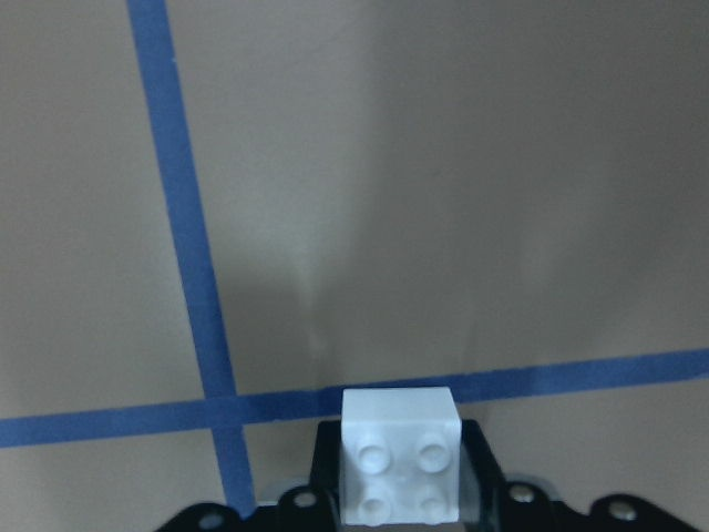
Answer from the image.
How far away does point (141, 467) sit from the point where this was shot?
Its depth is about 0.169 m.
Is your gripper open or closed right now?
It is partly open, with its fingers closed around an object.
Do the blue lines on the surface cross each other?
Yes, they cross.
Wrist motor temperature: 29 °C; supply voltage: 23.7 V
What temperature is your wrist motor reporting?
My wrist motor is reporting 29 °C.
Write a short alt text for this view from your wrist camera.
A black gripper is at a studded white block above a pale surface marked with crossing blue lines.
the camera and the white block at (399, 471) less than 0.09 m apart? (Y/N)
N
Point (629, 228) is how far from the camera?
Around 0.149 m.
